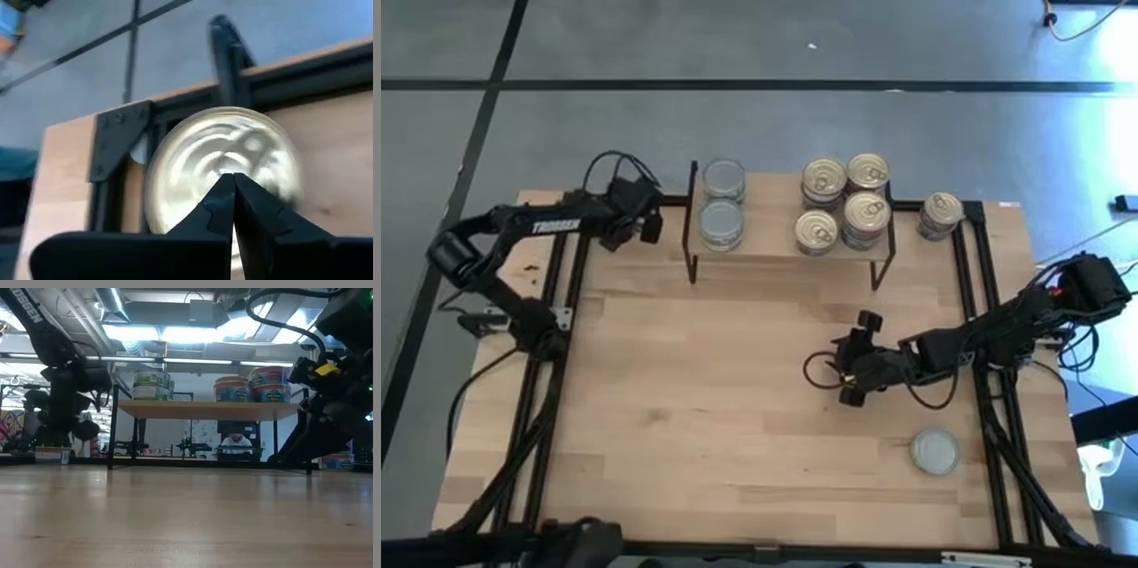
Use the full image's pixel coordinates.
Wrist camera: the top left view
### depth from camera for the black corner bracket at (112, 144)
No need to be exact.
Approximately 21 centimeters.

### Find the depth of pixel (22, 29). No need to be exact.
Approximately 252 centimeters.

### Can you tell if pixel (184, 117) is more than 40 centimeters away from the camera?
No.

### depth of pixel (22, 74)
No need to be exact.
Approximately 223 centimeters.

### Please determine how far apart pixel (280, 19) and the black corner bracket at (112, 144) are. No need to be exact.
Approximately 104 centimeters.

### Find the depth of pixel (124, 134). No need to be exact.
Approximately 21 centimeters.

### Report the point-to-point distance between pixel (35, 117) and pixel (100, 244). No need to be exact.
Approximately 216 centimeters.

